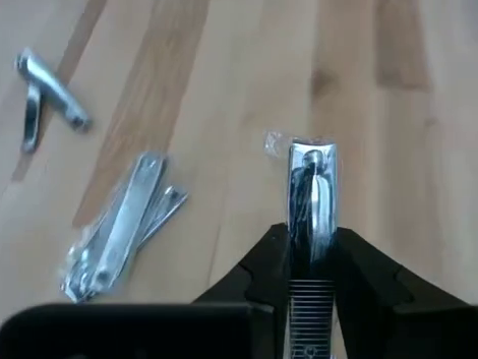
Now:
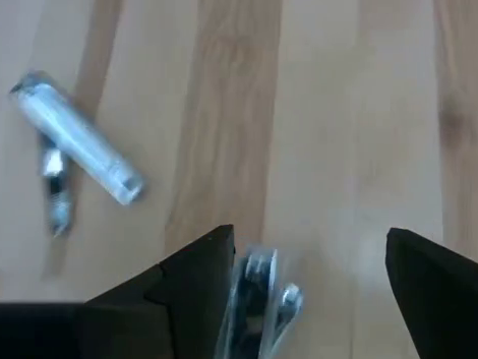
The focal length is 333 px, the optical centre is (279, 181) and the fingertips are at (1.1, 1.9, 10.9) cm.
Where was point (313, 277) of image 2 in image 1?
[201, 181]
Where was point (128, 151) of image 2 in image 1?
[85, 102]
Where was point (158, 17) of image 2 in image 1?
[122, 21]
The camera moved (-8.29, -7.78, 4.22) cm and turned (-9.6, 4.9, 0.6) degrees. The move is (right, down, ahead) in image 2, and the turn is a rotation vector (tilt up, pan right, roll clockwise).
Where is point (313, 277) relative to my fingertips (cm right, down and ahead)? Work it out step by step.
Match in image 1: (201, 181)
Lens distortion: small
With the camera's turn undone = (201, 181) rotated by (9.6, -4.9, -0.6) degrees = (169, 125)
Shift in y = 125 - 277 = -152 px
Pixels from centre = 125 - 181 = -56 px
Depth = (focal length * move down - pixels from centre * move ahead) / shift = (333 * (-7.78) - (-56) * 4.22) / (-152) = (-2590.74 - (-236.32)) / (-152) = -2354.42 / (-152) = 15.5 cm
Right of the camera = (x - centre x) * depth / focal length = (313 - 279) * 15.5 / 333 = 1.6 cm
Down from the camera = (y - centre y) * depth / focal length = (277 - 181) * 15.5 / 333 = 4.5 cm
Offset = (right, down, depth) - fingertips = (1.6, 4.5, 15.5) - (1.1, 1.9, 10.9) = (0.5, 2.6, 4.6) cm
Would closing now pinch that exact spot? no
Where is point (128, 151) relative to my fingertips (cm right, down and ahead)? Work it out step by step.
Match in image 1: (85, 102)
Lens distortion: small
With the camera's turn undone = (85, 102) rotated by (9.6, -4.9, -0.6) degrees = (30, 36)
Shift in y = 36 - 151 = -115 px
Pixels from centre = 36 - 181 = -145 px
Depth = (focal length * move down - pixels from centre * move ahead) / shift = (333 * (-7.78) - (-145) * 4.22) / (-115) = (-2590.74 - (-611.9)) / (-115) = -1978.84 / (-115) = 17.2 cm
Right of the camera = (x - centre x) * depth / focal length = (128 - 279) * 17.2 / 333 = -7.8 cm
Down from the camera = (y - centre y) * depth / focal length = (151 - 181) * 17.2 / 333 = -1.5 cm
Offset = (right, down, depth) - fingertips = (-7.8, -1.5, 17.2) - (1.1, 1.9, 10.9) = (-8.9, -3.4, 6.3) cm
Would closing now pinch that exact spot? no
